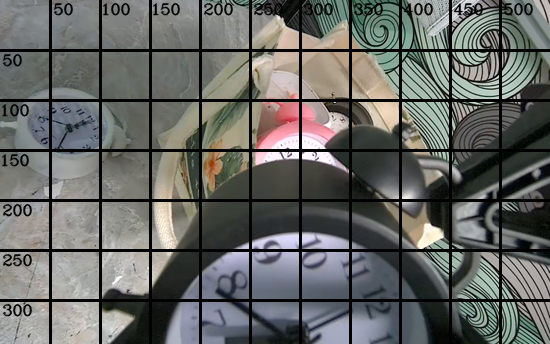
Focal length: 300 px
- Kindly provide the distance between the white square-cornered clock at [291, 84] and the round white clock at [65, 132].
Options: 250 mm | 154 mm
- 250 mm
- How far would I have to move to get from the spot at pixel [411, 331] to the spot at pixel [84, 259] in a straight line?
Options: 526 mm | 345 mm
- 345 mm
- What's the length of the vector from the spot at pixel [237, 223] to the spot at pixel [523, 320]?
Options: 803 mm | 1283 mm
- 803 mm
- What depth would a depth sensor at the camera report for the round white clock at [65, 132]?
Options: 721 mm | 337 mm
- 337 mm
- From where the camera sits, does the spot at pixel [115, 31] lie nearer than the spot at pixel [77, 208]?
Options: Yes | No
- No
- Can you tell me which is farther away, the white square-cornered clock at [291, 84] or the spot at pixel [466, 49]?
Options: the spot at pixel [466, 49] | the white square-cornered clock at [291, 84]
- the spot at pixel [466, 49]
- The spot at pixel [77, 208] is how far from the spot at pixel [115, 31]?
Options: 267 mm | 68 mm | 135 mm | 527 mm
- 267 mm
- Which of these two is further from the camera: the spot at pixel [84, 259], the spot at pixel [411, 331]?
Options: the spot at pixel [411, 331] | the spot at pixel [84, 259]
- the spot at pixel [84, 259]
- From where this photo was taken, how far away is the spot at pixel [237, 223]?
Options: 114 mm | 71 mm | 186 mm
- 71 mm
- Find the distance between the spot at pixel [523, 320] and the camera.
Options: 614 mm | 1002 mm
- 614 mm
